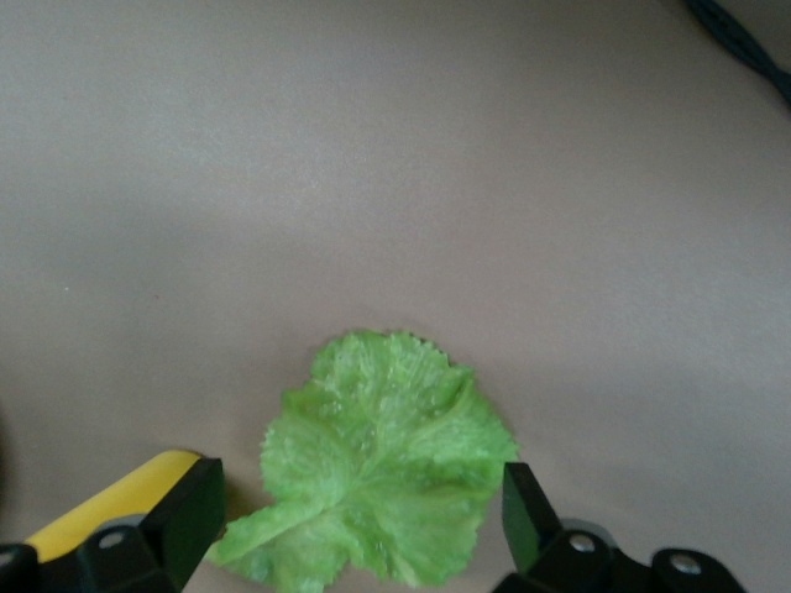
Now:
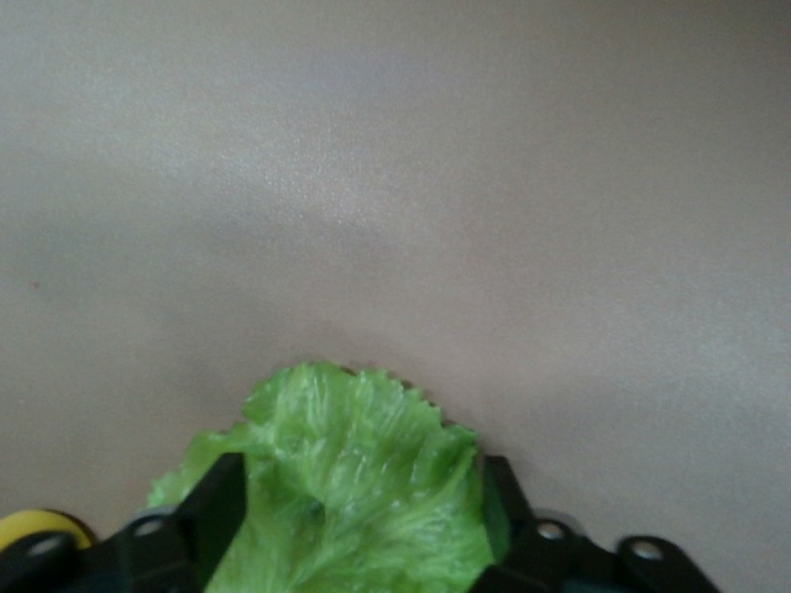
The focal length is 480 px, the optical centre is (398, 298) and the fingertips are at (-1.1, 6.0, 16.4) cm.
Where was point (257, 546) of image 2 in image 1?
[336, 456]
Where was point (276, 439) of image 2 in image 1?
[337, 386]
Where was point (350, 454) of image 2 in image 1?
[390, 388]
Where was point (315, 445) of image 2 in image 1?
[367, 385]
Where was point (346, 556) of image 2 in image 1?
[394, 454]
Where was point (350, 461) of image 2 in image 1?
[390, 393]
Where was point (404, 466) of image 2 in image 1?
[426, 393]
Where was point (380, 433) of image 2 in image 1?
[408, 373]
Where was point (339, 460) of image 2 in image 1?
[383, 393]
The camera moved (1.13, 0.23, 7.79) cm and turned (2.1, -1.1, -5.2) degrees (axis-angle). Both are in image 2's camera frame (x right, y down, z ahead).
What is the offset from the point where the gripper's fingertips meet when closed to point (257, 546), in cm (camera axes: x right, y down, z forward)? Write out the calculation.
Match in image 1: (336, 456)
Lens distortion: small
With the camera's turn undone = (336, 456) rotated by (-2.1, 1.1, 5.2) degrees = (330, 469)
Shift in y = 469 - 546 = -77 px
Pixels from centre = 469 - 298 = 171 px
Depth = (focal length * move down - pixels from centre * move ahead) / shift = (480 * 0.23 - 171 * 7.79) / (-77) = (110.4 - 1332.09) / (-77) = -1221.69 / (-77) = 15.9 cm
Right of the camera = (x - centre x) * depth / focal length = (257 - 398) * 15.9 / 480 = -4.7 cm
Down from the camera = (y - centre y) * depth / focal length = (546 - 298) * 15.9 / 480 = 8.2 cm
Offset = (right, down, depth) - fingertips = (-4.7, 8.2, 15.9) - (-1.1, 6.0, 16.4) = (-3.6, 2.2, -0.5) cm
If I closed now, would that point be between the fingertips? no
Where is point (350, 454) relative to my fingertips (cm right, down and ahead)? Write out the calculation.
Match in image 1: (390, 388)
Lens distortion: small
With the camera's turn undone = (390, 388) rotated by (-2.1, 1.1, 5.2) degrees = (390, 406)
Shift in y = 406 - 454 = -48 px
Pixels from centre = 406 - 298 = 108 px
Depth = (focal length * move down - pixels from centre * move ahead) / shift = (480 * 0.23 - 108 * 7.79) / (-48) = (110.4 - 841.32) / (-48) = -730.92 / (-48) = 15.2 cm
Right of the camera = (x - centre x) * depth / focal length = (350 - 398) * 15.2 / 480 = -1.5 cm
Down from the camera = (y - centre y) * depth / focal length = (454 - 298) * 15.2 / 480 = 4.9 cm
Offset = (right, down, depth) - fingertips = (-1.5, 4.9, 15.2) - (-1.1, 6.0, 16.4) = (-0.4, -1.1, -1.2) cm
If I closed now, would that point be between the fingertips? maybe
